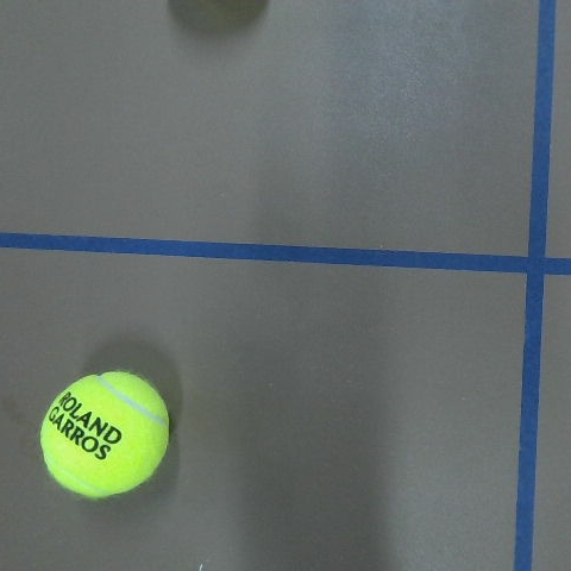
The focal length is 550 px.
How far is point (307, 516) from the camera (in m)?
0.338
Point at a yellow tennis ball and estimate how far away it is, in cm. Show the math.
Pixel: (105, 431)
Edges: (92, 374), (118, 493)
Span in pixels = sqrt((118 - 92)^2 + (493 - 374)^2) = 122 px
Actual span: about 6.7 cm
Distance = focal length * actual span / span in pixels = 550 * 6.7 / 122 = 30.2 cm
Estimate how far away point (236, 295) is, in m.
0.350
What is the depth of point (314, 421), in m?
0.341
